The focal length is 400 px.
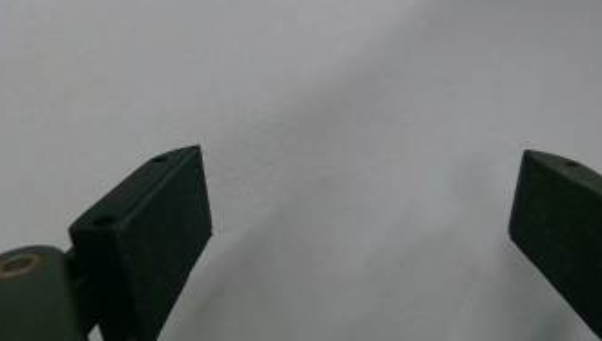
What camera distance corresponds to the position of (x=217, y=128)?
0.467ft

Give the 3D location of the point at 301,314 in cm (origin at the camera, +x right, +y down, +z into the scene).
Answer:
(0.0, 3.9, 10.7)

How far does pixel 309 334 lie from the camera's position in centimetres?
10.5

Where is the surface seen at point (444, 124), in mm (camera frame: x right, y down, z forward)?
(49, -15, 131)

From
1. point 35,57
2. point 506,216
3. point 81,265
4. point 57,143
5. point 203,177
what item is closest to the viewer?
point 81,265

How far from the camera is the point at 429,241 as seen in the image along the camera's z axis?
11.3 centimetres

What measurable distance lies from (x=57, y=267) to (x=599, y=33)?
184 millimetres

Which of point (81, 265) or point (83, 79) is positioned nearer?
point (81, 265)

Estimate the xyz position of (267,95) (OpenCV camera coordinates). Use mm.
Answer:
(-12, -27, 147)

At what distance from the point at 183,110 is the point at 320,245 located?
7.3 cm

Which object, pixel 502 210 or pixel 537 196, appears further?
pixel 502 210

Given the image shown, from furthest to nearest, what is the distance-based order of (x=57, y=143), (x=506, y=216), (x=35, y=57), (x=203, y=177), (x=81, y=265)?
1. (x=35, y=57)
2. (x=57, y=143)
3. (x=506, y=216)
4. (x=203, y=177)
5. (x=81, y=265)

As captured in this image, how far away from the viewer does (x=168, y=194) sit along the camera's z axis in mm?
76

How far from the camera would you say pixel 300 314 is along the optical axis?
0.107 metres

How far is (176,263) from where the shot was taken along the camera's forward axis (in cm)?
7.8

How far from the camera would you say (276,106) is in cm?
14.4

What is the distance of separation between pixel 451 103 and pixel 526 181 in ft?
0.239

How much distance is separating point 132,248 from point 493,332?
0.089 metres

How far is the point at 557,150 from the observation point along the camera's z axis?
121mm

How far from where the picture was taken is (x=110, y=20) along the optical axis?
179mm

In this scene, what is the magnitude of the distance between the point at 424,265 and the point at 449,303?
12mm

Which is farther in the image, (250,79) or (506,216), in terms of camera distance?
(250,79)

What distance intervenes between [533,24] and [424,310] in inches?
4.75
